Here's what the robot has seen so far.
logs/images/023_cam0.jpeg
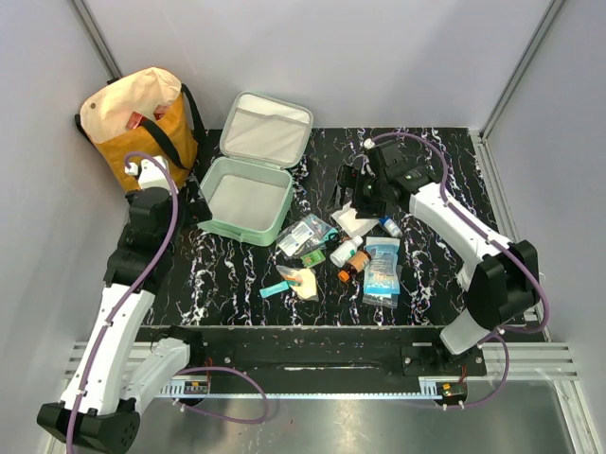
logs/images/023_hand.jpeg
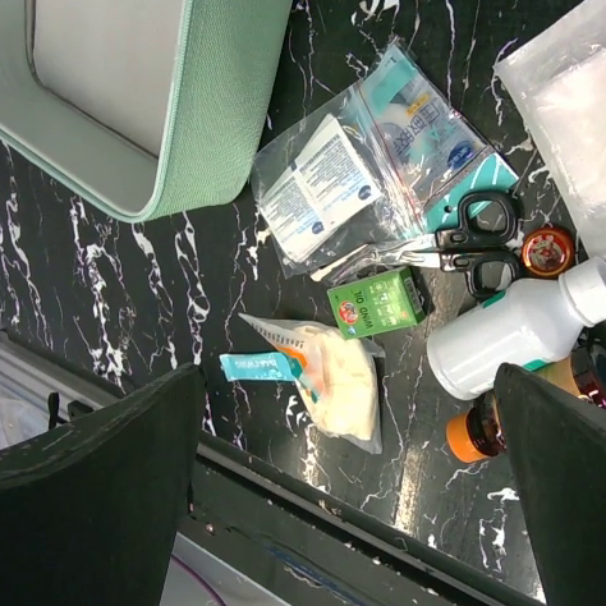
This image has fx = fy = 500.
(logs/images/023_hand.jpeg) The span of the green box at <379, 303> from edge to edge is four centimetres.
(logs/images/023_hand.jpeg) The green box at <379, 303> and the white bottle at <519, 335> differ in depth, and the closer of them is the white bottle.
